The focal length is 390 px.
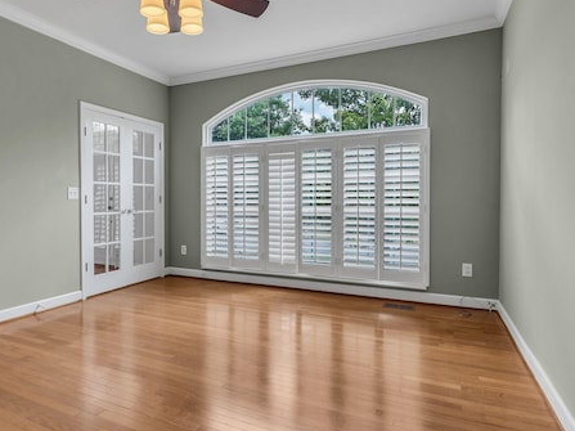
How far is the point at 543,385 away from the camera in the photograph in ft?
8.03

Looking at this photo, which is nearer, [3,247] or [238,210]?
[3,247]

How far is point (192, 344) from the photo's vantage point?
295 centimetres

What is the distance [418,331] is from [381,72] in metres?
2.72

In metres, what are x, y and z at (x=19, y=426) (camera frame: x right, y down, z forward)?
(-1.30, 1.02, 1.78)

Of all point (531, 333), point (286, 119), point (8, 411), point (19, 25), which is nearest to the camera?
point (8, 411)

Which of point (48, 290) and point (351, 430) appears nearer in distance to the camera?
point (351, 430)

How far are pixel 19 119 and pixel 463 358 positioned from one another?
4180mm

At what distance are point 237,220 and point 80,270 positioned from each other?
78.2 inches

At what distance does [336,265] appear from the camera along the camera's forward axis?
463cm

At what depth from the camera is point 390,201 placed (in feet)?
14.3

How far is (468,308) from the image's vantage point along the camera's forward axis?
4197mm

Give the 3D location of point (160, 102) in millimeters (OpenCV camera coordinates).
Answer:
(-1790, -1584, 5281)

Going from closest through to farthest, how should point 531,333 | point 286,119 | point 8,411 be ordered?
point 8,411 < point 531,333 < point 286,119

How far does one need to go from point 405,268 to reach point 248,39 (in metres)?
2.94

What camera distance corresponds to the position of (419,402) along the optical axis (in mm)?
2256

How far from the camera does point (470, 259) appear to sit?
4.18 meters

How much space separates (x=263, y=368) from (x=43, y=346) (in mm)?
1668

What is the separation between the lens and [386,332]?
3.40 m

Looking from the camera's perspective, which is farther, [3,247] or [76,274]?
[76,274]

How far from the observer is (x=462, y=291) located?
4237 mm

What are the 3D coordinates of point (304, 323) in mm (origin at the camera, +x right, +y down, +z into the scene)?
(130, 957, 3564)

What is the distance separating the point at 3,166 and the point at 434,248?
4.25 meters
